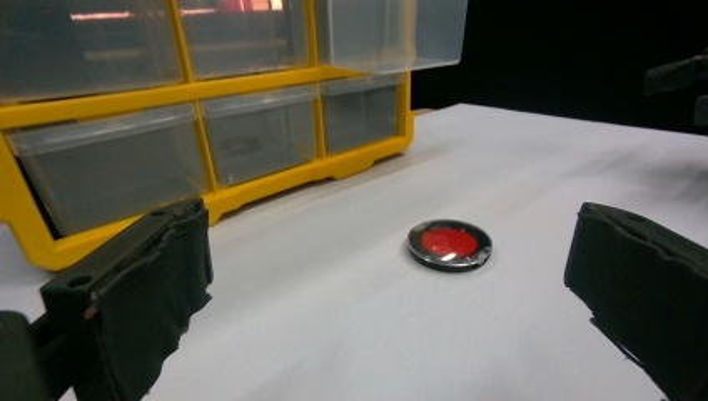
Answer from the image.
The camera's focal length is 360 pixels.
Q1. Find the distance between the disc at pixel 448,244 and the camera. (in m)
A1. 0.268 meters

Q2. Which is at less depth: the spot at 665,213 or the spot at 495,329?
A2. the spot at 495,329

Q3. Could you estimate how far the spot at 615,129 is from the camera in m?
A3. 0.529 meters

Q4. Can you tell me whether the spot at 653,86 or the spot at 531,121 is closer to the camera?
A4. the spot at 653,86

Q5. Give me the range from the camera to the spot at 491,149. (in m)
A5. 0.480 meters

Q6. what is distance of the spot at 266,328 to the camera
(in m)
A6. 0.213 meters

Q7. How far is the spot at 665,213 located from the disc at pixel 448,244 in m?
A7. 0.206 meters

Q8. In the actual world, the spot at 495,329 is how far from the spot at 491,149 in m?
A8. 0.327 meters

